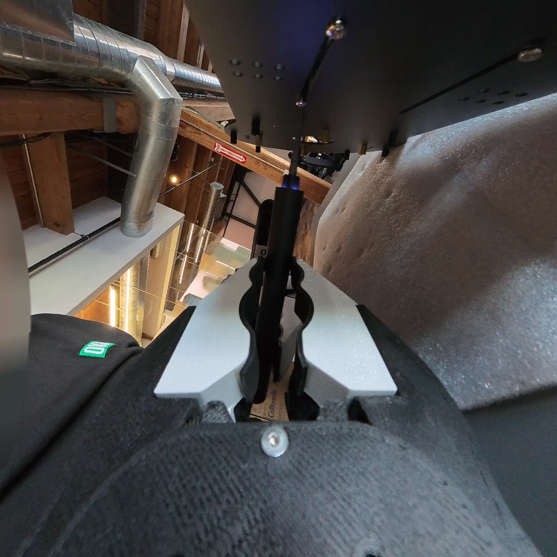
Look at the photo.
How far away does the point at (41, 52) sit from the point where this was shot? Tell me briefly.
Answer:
Roughly 1.435 metres.
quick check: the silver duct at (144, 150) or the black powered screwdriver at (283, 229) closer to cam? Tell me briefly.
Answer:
The black powered screwdriver.
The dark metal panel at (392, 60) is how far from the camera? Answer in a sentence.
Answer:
It's about 0.077 metres away.
